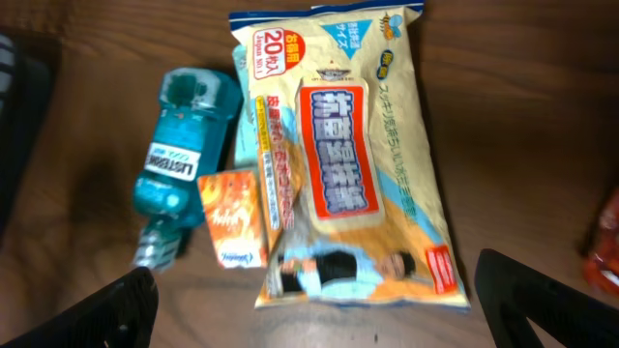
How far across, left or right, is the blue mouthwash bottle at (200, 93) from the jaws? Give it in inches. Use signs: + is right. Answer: -3.5
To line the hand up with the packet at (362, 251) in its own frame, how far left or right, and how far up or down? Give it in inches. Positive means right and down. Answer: (+1.2, +1.8)
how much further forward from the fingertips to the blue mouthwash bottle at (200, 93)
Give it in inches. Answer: 7.4
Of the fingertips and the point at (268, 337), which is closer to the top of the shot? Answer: the fingertips
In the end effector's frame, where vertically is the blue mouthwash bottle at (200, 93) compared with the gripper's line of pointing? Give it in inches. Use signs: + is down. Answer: -0.9
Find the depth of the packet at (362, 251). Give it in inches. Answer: 7.1
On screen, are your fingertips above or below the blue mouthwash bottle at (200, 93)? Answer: below
